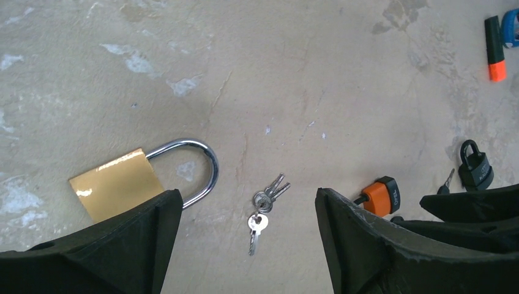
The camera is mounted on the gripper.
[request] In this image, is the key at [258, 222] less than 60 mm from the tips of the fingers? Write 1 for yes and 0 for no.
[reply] 0
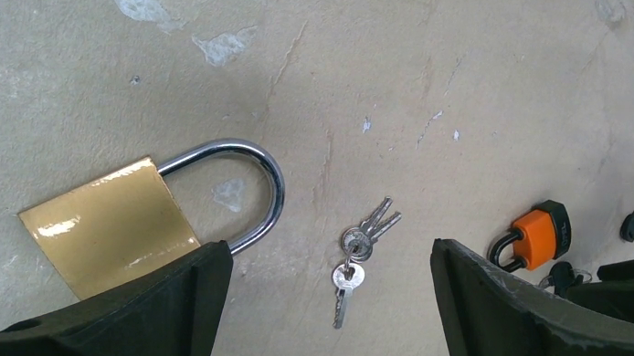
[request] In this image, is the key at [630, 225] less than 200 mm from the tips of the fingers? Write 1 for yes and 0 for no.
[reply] 0
